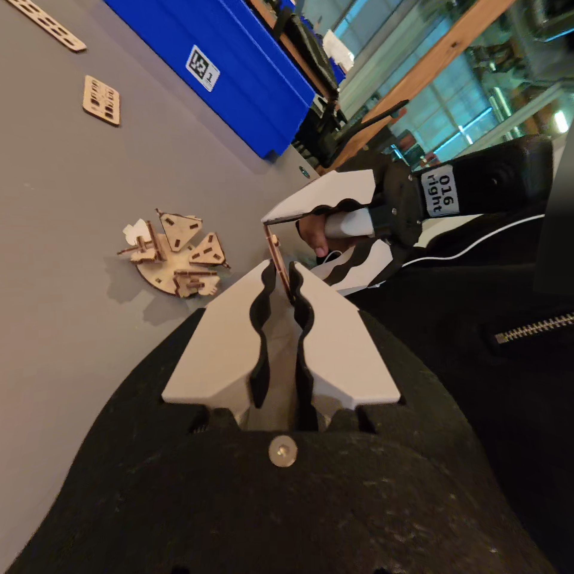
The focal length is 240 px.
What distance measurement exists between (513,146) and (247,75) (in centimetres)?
32.6

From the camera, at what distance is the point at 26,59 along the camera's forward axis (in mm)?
184

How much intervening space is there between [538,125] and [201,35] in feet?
15.820

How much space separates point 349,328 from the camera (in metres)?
0.087

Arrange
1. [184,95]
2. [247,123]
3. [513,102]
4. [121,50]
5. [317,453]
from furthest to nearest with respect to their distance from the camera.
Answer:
[513,102] → [247,123] → [184,95] → [121,50] → [317,453]

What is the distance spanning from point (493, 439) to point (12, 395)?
0.892ft

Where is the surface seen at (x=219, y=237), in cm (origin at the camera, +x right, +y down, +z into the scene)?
(-6.6, -4.9, 23.7)

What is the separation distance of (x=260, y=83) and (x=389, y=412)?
1.350 ft

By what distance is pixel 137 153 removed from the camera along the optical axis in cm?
21.5

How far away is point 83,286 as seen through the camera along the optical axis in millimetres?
137

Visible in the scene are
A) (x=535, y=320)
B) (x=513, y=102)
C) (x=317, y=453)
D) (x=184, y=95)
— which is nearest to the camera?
(x=317, y=453)

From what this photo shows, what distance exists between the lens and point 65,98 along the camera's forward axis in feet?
0.626

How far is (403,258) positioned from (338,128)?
6.107 feet

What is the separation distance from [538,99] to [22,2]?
4306 mm

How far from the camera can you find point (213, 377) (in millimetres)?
69

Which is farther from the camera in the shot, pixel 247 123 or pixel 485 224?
pixel 247 123

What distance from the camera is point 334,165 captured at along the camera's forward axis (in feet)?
8.381

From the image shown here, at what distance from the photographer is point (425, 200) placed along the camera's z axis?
21.9cm

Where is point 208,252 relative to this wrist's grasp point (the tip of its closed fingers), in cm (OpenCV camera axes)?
(-6.0, -1.2, 3.0)

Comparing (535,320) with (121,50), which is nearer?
(535,320)

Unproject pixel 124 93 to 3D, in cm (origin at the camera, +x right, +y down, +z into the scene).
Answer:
(-16.4, -19.5, 24.3)

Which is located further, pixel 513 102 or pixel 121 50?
pixel 513 102

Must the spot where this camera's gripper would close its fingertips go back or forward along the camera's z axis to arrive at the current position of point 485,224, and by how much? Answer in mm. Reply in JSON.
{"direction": "forward", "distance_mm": 147}

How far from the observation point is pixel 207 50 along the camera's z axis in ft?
1.031

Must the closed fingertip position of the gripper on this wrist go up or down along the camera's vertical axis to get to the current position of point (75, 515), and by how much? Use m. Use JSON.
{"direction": "down", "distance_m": 0.057}

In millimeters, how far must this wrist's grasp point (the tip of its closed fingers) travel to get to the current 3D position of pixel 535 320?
200

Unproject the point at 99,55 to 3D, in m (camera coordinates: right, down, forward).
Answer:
(-0.191, -0.236, 0.246)
